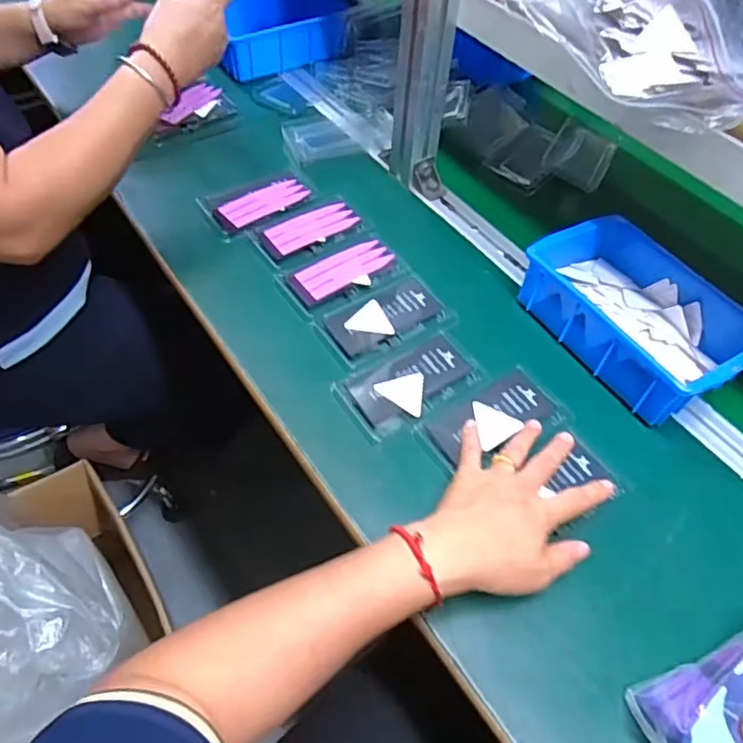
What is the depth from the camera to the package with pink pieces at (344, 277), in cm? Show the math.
Edge pixels: (295, 294), (388, 248)
Actual size parallel to the image plane ≈ 10.7 cm
Apparent size = √((388 − 295)² + (294 − 248)²) = 104 px
Focal length ≈ 600 px
Distance from the camera = focal length × actual size / apparent size = 600 × 10.7 / 104 = 61.7 cm
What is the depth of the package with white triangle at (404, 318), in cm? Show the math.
Edge pixels: (333, 343), (433, 295)
Actual size parallel to the image plane ≈ 10.8 cm
Apparent size = √((433 − 333)² + (343 − 295)²) = 111 px
Distance from the camera = focal length × actual size / apparent size = 600 × 10.8 / 111 = 58.4 cm
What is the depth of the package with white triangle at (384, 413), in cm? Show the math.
Edge pixels: (357, 414), (459, 351)
Actual size parallel to the image plane ≈ 11.0 cm
Apparent size = √((459 − 357)² + (414 − 351)²) = 120 px
Distance from the camera = focal length × actual size / apparent size = 600 × 11.0 / 120 = 55.0 cm
